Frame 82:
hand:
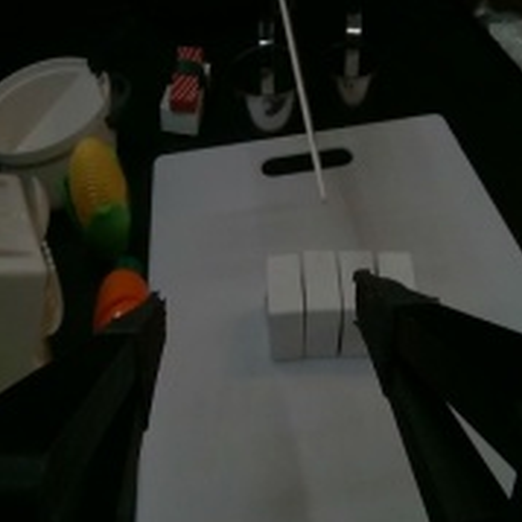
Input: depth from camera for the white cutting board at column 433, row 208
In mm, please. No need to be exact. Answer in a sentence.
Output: Its depth is about 364mm.
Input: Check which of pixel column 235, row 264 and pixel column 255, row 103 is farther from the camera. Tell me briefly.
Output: Farther: pixel column 255, row 103
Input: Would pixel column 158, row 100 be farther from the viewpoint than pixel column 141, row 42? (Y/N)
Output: N
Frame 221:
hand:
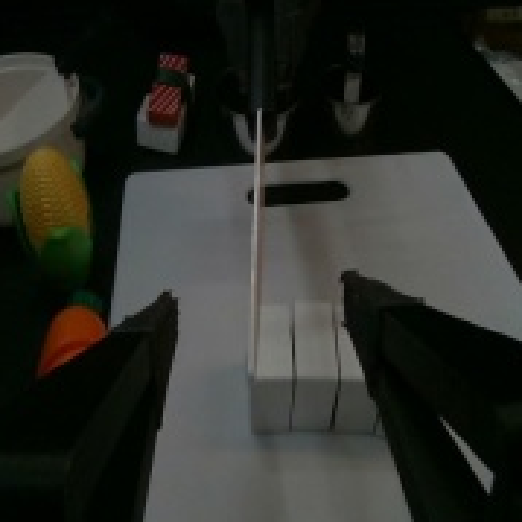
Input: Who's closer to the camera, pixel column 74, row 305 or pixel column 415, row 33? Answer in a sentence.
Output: It looks like pixel column 74, row 305 is nearer.
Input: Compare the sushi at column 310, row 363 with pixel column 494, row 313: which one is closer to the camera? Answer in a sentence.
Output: The sushi at column 310, row 363 is the nearer one.
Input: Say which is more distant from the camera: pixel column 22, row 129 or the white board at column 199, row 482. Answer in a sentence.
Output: That's pixel column 22, row 129.
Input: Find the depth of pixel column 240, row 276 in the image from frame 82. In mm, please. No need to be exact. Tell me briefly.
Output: Roughly 335mm from the viewpoint.
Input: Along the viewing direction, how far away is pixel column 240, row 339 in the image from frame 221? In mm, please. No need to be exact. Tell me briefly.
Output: 281mm from the camera.
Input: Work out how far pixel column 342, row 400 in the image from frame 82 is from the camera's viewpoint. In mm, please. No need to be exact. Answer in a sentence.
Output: The camera is 278mm from pixel column 342, row 400 in the image from frame 82.
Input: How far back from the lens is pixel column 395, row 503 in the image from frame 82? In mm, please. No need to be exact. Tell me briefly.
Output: Approximately 246mm.
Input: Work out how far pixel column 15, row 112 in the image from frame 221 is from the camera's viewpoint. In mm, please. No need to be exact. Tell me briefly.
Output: Looks like 359mm.
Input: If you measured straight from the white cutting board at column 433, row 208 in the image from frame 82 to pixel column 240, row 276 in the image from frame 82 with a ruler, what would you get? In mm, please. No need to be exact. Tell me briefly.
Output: Roughly 159mm in a straight line.
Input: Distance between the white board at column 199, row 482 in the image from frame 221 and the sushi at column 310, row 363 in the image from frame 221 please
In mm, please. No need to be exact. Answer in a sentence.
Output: The distance is about 71mm.
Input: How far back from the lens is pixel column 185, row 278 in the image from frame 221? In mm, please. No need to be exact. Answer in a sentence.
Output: It's about 307mm away.
